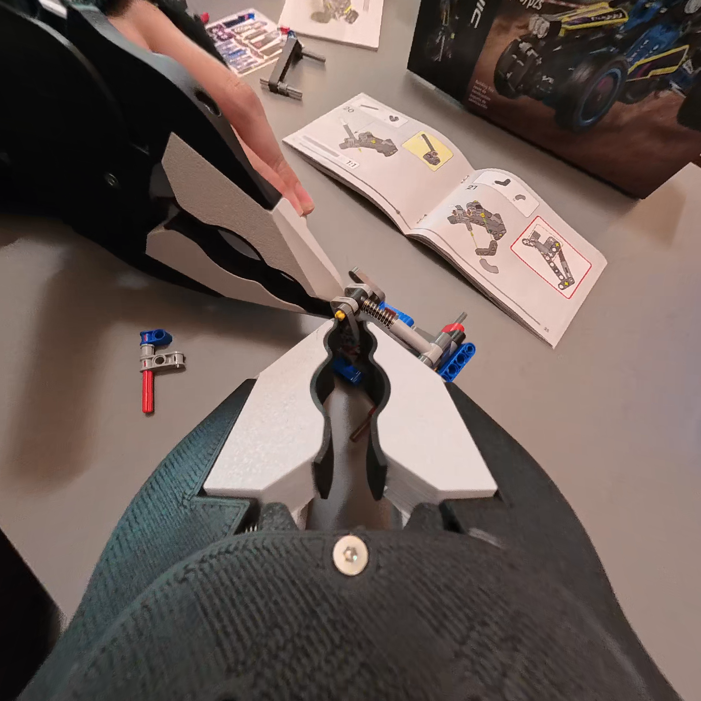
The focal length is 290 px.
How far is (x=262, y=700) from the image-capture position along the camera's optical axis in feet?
0.119

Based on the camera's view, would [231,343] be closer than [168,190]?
No

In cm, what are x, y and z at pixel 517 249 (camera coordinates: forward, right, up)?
(22.5, 12.8, 7.8)

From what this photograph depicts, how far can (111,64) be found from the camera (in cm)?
9.2

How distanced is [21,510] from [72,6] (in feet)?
0.659

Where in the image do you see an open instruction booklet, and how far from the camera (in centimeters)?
(436,197), 24.0 centimeters

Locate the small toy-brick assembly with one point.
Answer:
(394,330)

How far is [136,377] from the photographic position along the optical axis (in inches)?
6.65

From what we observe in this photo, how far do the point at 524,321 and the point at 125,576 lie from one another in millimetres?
233

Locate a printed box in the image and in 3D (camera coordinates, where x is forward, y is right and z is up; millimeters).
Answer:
[569,76], at (231, 171, 215)

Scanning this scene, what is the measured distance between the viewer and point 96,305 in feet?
0.593

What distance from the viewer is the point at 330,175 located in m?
0.235

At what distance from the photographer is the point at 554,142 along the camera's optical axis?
0.268m

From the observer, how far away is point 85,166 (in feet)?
0.372

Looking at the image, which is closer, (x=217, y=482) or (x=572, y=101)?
(x=217, y=482)

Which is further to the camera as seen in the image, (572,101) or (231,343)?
(572,101)

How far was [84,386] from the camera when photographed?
164 millimetres

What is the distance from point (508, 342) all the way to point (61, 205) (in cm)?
25.4

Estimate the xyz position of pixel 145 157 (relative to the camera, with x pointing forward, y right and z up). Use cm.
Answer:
(11.0, -7.7, 7.2)

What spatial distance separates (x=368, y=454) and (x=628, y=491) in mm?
199

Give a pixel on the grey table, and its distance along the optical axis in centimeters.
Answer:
(569, 436), 18.6 centimeters
